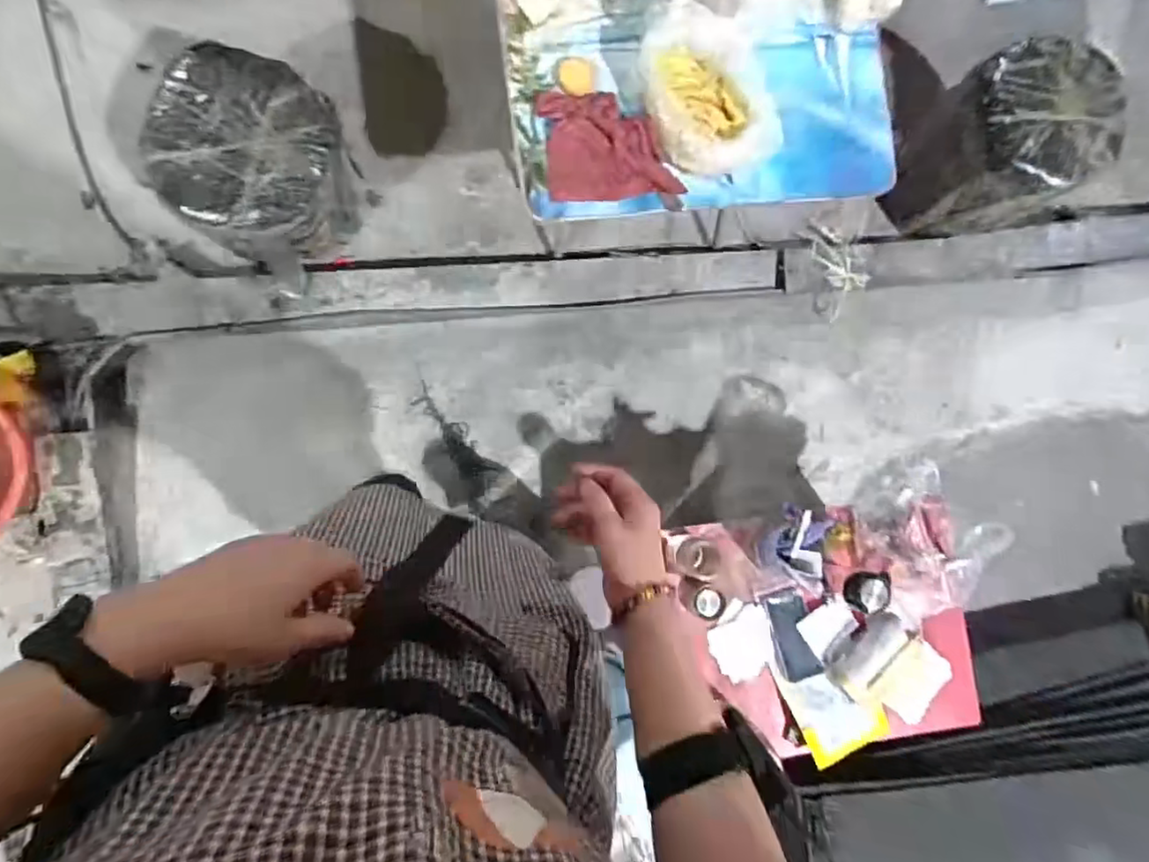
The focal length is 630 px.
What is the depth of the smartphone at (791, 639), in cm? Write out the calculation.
Opposite edges: (779, 593), (803, 679)
Physical size across the view ≈ 16.5 cm
Size in pixels = √((803 − 779)² + (679 − 593)²) = 89 px
Depth = focal length × physical size / size in pixels = 630 × 16.5 / 89 = 116.8 cm
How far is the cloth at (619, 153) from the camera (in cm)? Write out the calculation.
Opposite edges: (545, 185), (684, 185)
Physical size across the view ≈ 20.6 cm
Size in pixels = 684 − 545 = 139 px
Depth = focal length × physical size / size in pixels = 630 × 20.6 / 139 = 93.4 cm
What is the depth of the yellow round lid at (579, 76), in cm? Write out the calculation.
Opposite edges: (556, 76), (597, 76)
Physical size across the view ≈ 6.1 cm
Size in pixels = 597 − 556 = 41 px
Depth = focal length × physical size / size in pixels = 630 × 6.1 / 41 = 93.7 cm
